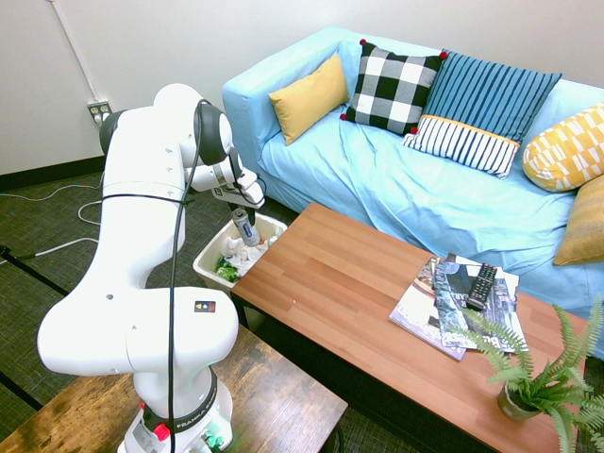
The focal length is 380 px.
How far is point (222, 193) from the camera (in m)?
1.228
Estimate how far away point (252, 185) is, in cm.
114.3
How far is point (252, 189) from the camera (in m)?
1.138
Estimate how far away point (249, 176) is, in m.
1.136
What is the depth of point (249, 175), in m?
1.139
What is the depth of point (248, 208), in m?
1.221
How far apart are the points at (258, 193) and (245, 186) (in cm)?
5.2
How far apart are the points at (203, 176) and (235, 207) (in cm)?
26.4
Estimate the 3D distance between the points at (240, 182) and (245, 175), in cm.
3.5
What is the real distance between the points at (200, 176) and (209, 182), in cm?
3.1
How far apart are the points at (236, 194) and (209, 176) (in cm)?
18.7
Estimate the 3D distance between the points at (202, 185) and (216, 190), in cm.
21.6
